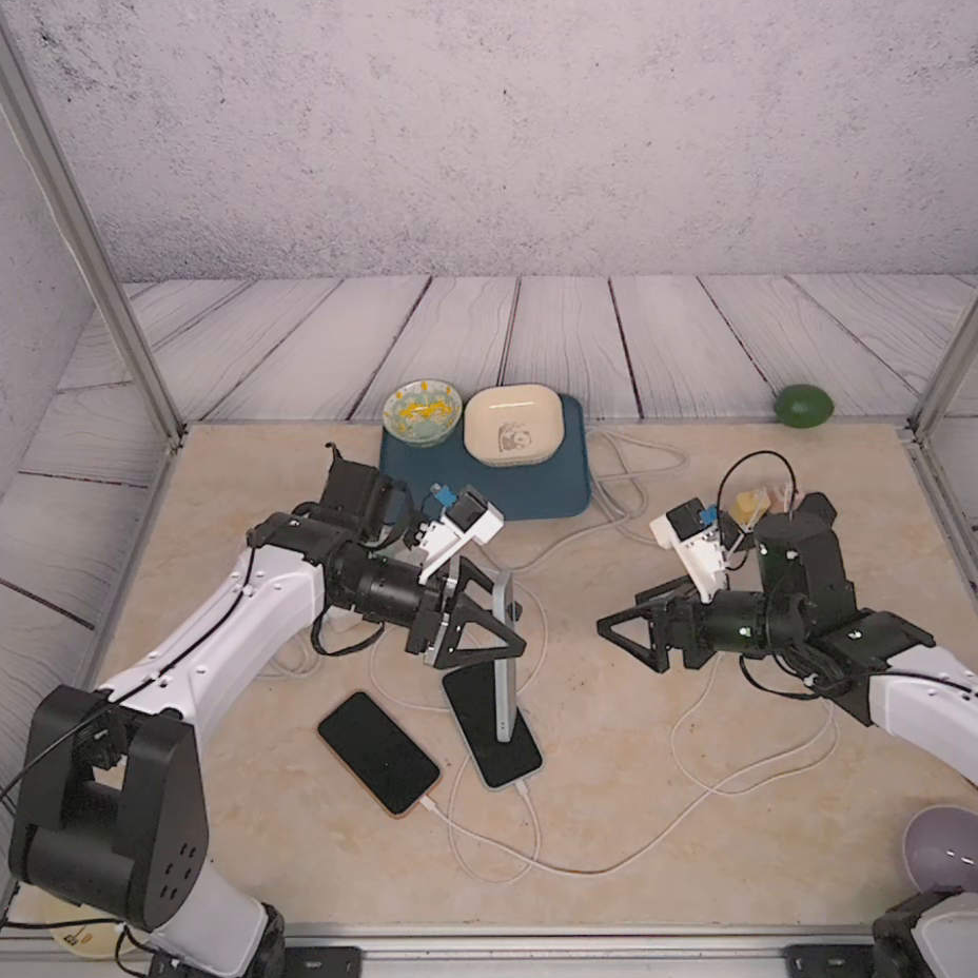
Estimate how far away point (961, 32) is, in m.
0.85
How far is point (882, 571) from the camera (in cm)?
106.3
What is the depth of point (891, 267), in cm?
106.8
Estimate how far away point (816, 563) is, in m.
0.64
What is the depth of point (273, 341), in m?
1.16
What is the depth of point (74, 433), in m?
1.02
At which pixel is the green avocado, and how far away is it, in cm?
(800, 405), 120.9 cm
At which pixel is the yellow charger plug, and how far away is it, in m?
(750, 505), 1.042 m
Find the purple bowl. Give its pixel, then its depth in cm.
(934, 844), 79.3 cm
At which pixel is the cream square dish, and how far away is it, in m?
(511, 424), 1.192 m
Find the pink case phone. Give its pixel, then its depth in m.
(391, 765), 0.892 m
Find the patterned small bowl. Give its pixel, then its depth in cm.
(417, 412), 121.0 cm
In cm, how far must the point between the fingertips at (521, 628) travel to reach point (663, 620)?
13.1
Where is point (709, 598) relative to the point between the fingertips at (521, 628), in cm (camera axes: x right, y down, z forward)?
17.3, -3.0, -0.9
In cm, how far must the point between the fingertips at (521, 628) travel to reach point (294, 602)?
23.4
